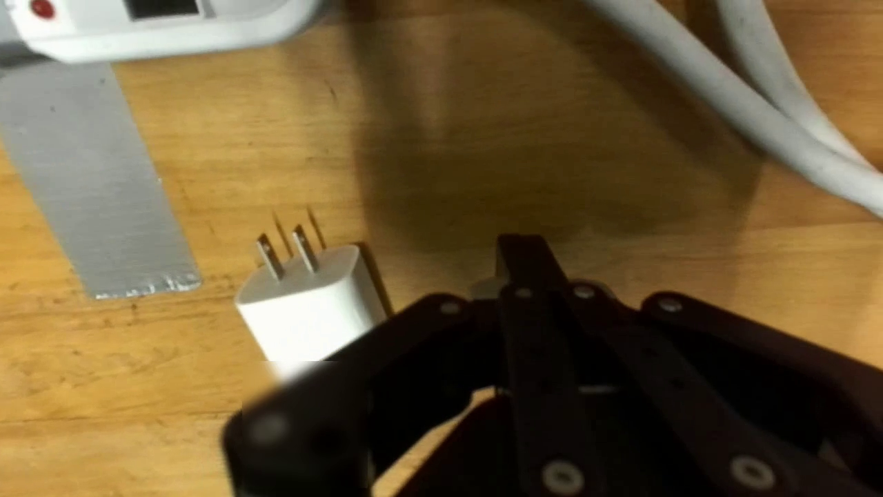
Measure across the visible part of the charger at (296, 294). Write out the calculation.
Real size ≈ 4.5 cm
Edge pixels: (245, 322), (365, 258)
Size in pixels = √((365 − 245)² + (322 − 258)²) = 136 px
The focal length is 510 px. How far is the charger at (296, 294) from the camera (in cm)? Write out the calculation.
Distance from the camera = focal length × real size ÷ size in pixels = 510 × 4.5 ÷ 136 = 16.9 cm
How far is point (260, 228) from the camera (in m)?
0.18
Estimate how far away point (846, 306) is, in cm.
18.7
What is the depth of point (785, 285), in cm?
18.4
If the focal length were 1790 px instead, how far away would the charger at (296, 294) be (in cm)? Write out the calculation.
Distance from the camera = focal length × real size ÷ size in pixels = 1790 × 4.5 ÷ 136 = 59.2 cm
